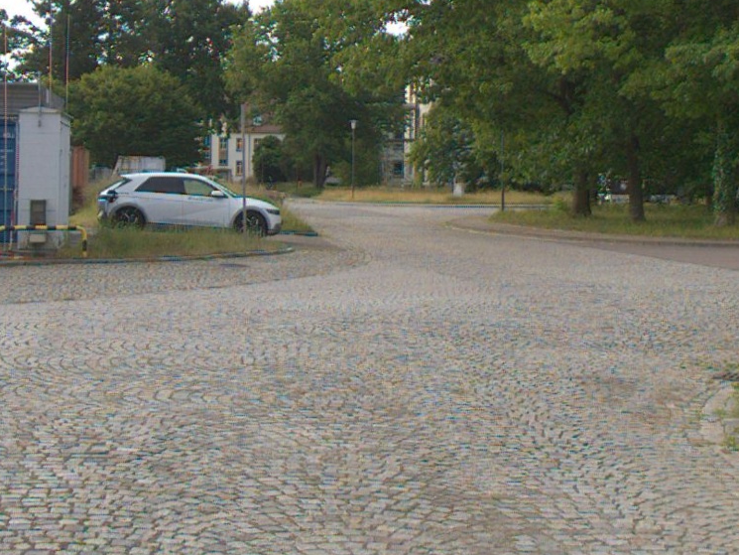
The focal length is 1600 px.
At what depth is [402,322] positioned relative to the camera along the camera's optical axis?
18458 mm

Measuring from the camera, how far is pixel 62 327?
54.7 feet

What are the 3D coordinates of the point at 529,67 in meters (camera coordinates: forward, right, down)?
(55.70, 5.54, -6.95)

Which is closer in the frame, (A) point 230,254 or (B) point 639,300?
(B) point 639,300

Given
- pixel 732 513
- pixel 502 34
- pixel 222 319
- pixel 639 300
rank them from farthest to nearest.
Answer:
1. pixel 502 34
2. pixel 639 300
3. pixel 222 319
4. pixel 732 513

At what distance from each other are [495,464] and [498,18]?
40.3 m

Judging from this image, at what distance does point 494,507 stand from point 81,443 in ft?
8.77

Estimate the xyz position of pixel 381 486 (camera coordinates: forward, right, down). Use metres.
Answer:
(8.66, 0.06, 1.06)

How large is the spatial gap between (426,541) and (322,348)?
8.15 metres

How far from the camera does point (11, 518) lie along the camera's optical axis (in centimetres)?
742

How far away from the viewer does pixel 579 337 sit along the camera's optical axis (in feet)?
58.8

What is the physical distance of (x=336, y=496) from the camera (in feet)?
27.0

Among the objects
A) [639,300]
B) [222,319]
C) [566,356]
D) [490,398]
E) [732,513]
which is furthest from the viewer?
[639,300]

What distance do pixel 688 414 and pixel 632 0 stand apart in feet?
104

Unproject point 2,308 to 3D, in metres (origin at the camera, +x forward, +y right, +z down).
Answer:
(20.16, -4.66, 0.38)

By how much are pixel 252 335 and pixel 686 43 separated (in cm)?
3245

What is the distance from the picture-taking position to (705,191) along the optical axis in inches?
2153

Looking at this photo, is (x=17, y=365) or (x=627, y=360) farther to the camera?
(x=627, y=360)

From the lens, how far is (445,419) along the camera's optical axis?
1127 centimetres

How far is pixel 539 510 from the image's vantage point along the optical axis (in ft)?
27.1

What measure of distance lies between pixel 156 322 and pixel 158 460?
8.51 metres

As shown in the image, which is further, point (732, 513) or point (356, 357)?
point (356, 357)

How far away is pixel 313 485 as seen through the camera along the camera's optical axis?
27.9ft
